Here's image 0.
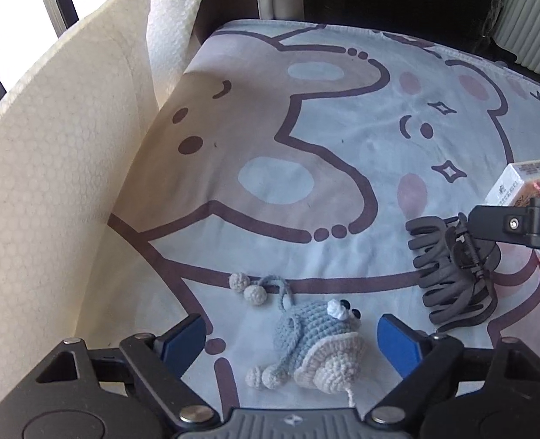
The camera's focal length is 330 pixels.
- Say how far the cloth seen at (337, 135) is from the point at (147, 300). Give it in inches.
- The distance is about 8.9 in.
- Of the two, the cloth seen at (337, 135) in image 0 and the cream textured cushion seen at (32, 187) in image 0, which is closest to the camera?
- The cream textured cushion is closer.
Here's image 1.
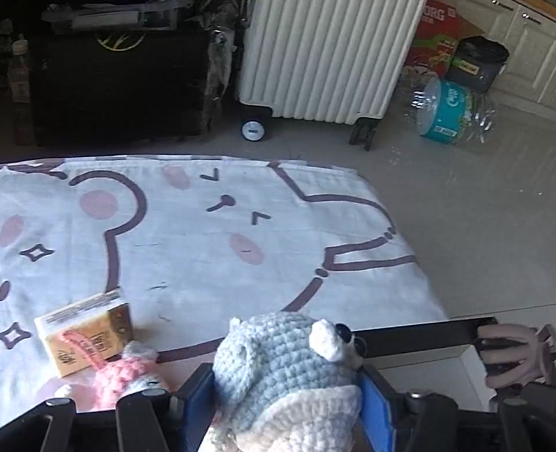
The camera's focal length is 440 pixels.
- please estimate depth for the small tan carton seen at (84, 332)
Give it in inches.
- 11.8 in from the camera.
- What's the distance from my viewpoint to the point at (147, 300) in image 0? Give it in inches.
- Close to 9.2 in.
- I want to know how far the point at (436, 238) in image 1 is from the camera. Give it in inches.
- Maybe 33.4 in.
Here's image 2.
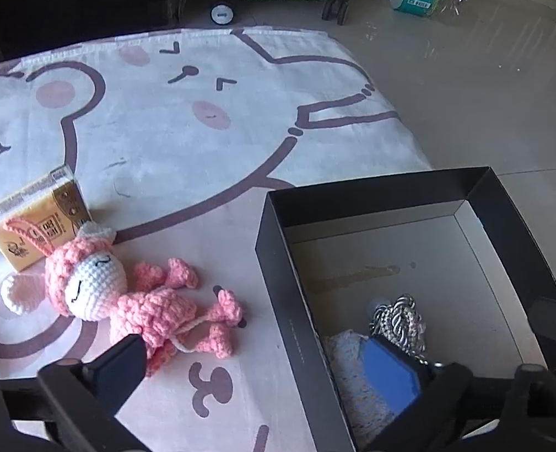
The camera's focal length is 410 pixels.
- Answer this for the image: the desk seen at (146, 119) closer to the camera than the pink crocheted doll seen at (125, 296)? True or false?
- false
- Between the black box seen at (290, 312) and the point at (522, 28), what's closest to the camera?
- Should be the black box seen at (290, 312).
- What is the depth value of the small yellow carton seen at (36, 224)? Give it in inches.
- I'd say 9.9 in.
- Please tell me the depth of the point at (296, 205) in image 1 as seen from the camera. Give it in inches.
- I'd say 21.2 in.
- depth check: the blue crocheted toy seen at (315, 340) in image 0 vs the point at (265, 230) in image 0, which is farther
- The more distant is the point at (265, 230) in image 0.
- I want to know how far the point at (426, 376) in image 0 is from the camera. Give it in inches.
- It's about 2.7 in away.
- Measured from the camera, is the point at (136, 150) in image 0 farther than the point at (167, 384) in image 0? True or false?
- true
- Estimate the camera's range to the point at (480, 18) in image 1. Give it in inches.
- Approximately 53.0 in.
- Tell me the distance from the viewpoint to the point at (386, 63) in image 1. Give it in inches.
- Its depth is about 35.4 in.
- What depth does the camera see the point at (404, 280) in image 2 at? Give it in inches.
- It's 12.6 in away.
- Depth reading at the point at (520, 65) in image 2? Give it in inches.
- Roughly 39.1 in from the viewpoint.
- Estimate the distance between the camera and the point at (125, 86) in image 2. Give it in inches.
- Somewhere near 15.9 in.
